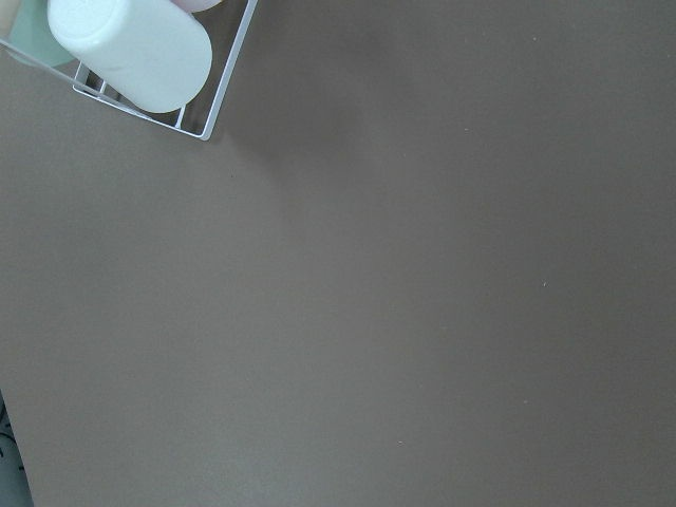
**Question:** Does pixel x=176, y=171 sit beyond the 10 in mark from the camera? Return a boolean.
**Answer:** true

**Question:** distance pixel x=602, y=476 and pixel x=372, y=63
**Answer:** 15.8 in

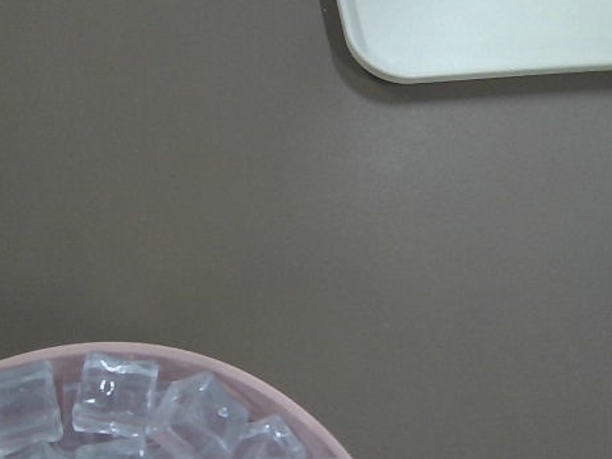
**Question:** Does pixel x=37, y=318 sit beyond the 5 in mark from the camera? Return a boolean.
**Answer:** true

**Question:** distance pixel x=462, y=3 and pixel x=538, y=404
**Answer:** 9.8 in

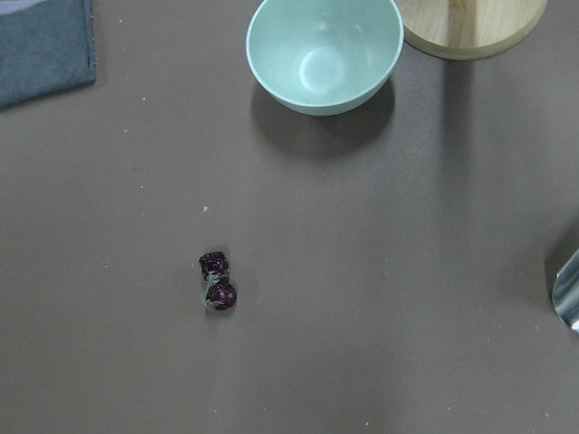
**Question:** Does pixel x=186, y=247 sit beyond the 30 in mark from the camera? Return a boolean.
**Answer:** false

**Question:** distance pixel x=452, y=129 and pixel x=186, y=247
**Answer:** 10.3 in

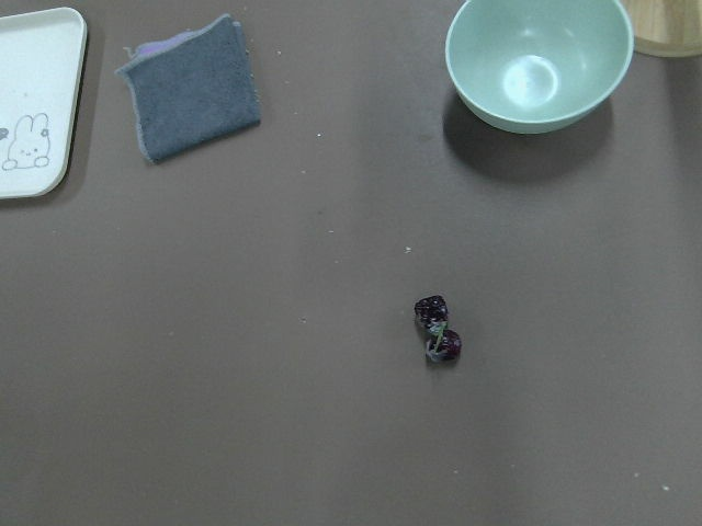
**Question:** Does pixel x=71, y=223 sit beyond the 30 in mark from the camera? Return a boolean.
**Answer:** false

**Question:** distance pixel x=626, y=156 and pixel x=55, y=79
**Answer:** 22.8 in

